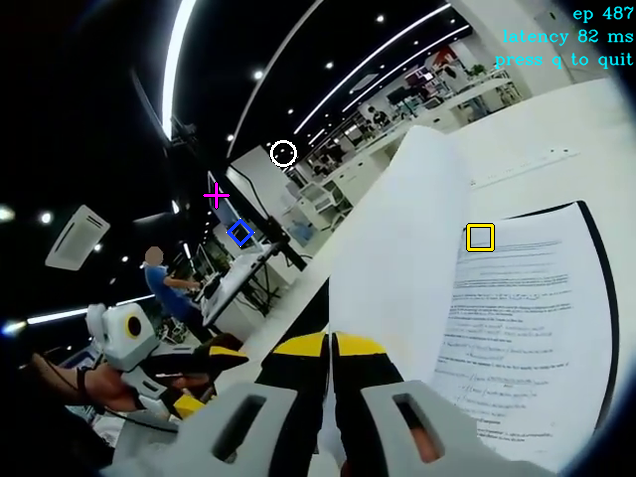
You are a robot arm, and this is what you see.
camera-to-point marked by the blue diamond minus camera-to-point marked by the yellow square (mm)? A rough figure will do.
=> 322 millimetres.
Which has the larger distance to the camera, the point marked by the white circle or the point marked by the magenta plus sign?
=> The point marked by the white circle.
